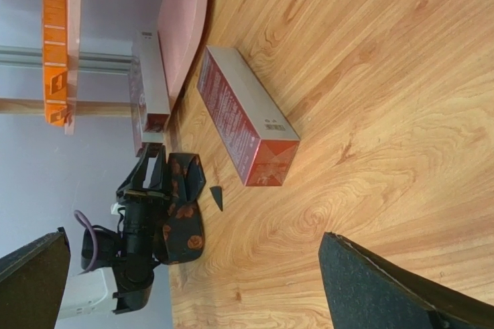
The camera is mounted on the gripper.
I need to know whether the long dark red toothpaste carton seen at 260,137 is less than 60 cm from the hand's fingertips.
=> Yes
